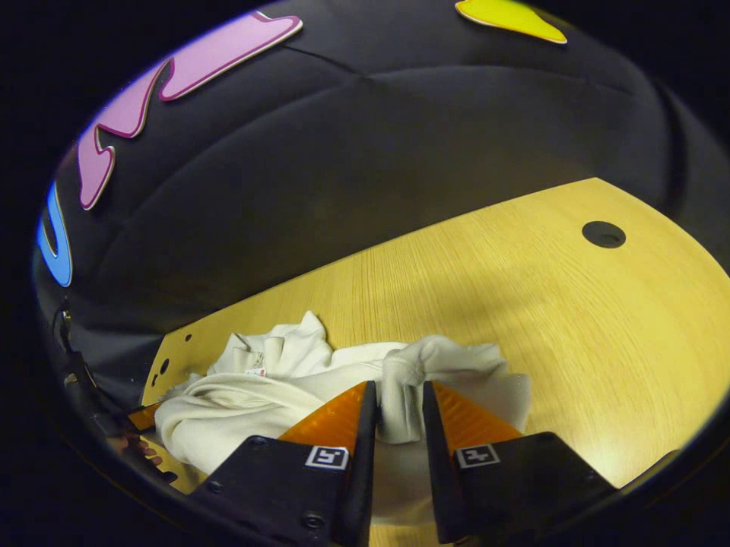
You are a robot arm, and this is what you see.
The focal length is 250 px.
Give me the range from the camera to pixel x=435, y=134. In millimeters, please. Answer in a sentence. Relative to the camera, pixel x=435, y=134 sits at a depth of 203 mm.
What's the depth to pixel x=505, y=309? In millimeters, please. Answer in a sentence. Pixel x=505, y=309 appears at a camera distance of 167 mm.
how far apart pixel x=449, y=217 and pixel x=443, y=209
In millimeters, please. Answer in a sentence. The segment joining pixel x=449, y=217 and pixel x=443, y=209 has a length of 19 mm.
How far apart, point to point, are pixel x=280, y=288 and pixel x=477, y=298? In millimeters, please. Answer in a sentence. The estimated distance from pixel x=477, y=298 to pixel x=280, y=288 is 284 mm.
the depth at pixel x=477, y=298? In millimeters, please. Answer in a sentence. From where the picture was taken, pixel x=477, y=298 is about 189 mm away.
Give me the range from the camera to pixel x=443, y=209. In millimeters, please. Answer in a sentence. In camera coordinates, pixel x=443, y=209 has a depth of 285 mm.
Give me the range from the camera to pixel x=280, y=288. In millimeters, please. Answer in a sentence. The distance from the camera to pixel x=280, y=288 is 361 mm.
